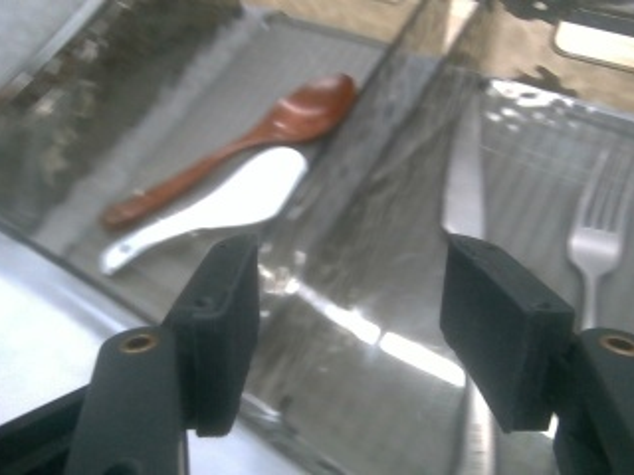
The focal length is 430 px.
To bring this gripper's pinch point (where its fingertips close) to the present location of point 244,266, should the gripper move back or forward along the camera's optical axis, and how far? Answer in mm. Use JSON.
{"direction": "back", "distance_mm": 25}

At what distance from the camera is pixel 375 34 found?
0.322 meters

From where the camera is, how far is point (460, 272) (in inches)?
3.64

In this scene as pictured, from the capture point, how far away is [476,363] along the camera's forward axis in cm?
8.6

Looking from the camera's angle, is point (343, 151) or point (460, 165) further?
point (460, 165)

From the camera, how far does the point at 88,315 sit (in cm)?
24.8

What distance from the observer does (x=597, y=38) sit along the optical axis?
239 millimetres

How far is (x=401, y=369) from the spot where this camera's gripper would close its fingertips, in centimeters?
11.9

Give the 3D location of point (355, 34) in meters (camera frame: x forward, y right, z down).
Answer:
(0.330, 0.030, -0.156)

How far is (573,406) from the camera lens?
6.7 centimetres

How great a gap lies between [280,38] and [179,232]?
18.8 cm

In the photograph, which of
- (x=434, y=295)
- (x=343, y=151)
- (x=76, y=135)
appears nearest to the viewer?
(x=343, y=151)

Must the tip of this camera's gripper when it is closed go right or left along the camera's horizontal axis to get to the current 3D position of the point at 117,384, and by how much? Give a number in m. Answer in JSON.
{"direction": "left", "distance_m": 0.035}

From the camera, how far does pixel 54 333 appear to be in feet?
0.807

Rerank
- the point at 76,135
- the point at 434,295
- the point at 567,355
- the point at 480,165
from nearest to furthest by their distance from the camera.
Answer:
the point at 567,355 → the point at 434,295 → the point at 480,165 → the point at 76,135

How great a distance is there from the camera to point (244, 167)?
0.859ft

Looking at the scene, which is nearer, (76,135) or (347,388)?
(347,388)

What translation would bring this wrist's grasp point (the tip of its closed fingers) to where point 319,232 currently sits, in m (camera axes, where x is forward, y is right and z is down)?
(0.108, -0.006, -0.009)

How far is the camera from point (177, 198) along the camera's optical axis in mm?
273

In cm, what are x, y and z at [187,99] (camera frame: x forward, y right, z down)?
(32.2, -9.7, -10.3)

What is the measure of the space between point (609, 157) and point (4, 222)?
371mm

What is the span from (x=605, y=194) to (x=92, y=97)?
36.3cm

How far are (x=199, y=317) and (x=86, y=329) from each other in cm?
21.3

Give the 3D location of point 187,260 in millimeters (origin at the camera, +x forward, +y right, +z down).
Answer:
(255, -77, 14)

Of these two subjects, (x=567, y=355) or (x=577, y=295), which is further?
(x=577, y=295)

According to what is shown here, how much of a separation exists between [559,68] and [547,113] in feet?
0.089

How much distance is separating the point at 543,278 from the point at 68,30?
418 mm
